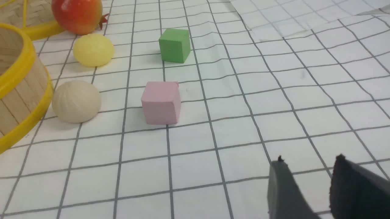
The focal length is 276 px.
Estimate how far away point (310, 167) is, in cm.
24.9
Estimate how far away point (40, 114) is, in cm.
32.3
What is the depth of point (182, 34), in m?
0.380
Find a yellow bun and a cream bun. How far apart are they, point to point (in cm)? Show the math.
Yellow bun: at (93, 50), depth ≈ 37.6 cm
Cream bun: at (76, 101), depth ≈ 29.3 cm
Gap in the image plane ≈ 7.4 cm
Depth gap = 37.6 − 29.3 = 8.3 cm
Distance = √(gap in the image plane² + depth gap²) = √(7.4² + 8.3²) = 11.1 cm
